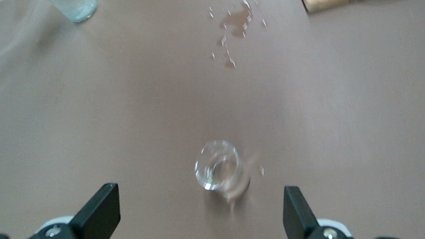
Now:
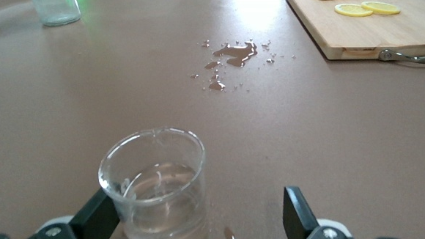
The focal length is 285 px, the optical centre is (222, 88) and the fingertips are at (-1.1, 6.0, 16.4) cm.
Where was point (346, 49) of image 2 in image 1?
[320, 2]
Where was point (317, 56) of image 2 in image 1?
[300, 9]
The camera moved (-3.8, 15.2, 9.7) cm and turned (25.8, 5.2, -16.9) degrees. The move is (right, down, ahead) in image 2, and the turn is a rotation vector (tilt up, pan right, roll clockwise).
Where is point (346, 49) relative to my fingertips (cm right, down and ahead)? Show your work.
In image 1: (320, 2)
Lens distortion: small
With the camera's turn undone = (320, 2) rotated by (-25.8, -5.2, 16.9) degrees = (292, 159)
Shift in y = 159 - 49 = 110 px
Pixels from centre = 159 - 88 = 71 px
Depth = (focal length * move down - pixels from centre * move ahead) / shift = (285 * 15.2 - 71 * 9.7) / 110 = (4332 - 688.7) / 110 = 3643.3 / 110 = 33.1 cm
Right of the camera = (x - centre x) * depth / focal length = (346 - 222) * 33.1 / 285 = 14.4 cm
Down from the camera = (y - centre y) * depth / focal length = (49 - 88) * 33.1 / 285 = -4.5 cm
From the fingertips = (right, down, depth) - fingertips = (14.4, -4.5, 33.1) - (-1.1, 6.0, 16.4) = (15.5, -10.5, 16.7) cm
Between the fingers? no
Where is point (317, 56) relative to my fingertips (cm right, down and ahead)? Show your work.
In image 1: (300, 9)
Lens distortion: small
With the camera's turn undone = (300, 9) rotated by (-25.8, -5.2, 16.9) degrees = (273, 160)
Shift in y = 160 - 56 = 104 px
Pixels from centre = 160 - 88 = 72 px
Depth = (focal length * move down - pixels from centre * move ahead) / shift = (285 * 15.2 - 72 * 9.7) / 104 = (4332 - 698.4) / 104 = 3633.6 / 104 = 34.9 cm
Right of the camera = (x - centre x) * depth / focal length = (317 - 222) * 34.9 / 285 = 11.6 cm
Down from the camera = (y - centre y) * depth / focal length = (56 - 88) * 34.9 / 285 = -3.9 cm
From the fingertips = (right, down, depth) - fingertips = (11.6, -3.9, 34.9) - (-1.1, 6.0, 16.4) = (12.7, -9.9, 18.5) cm
Between the fingers? no
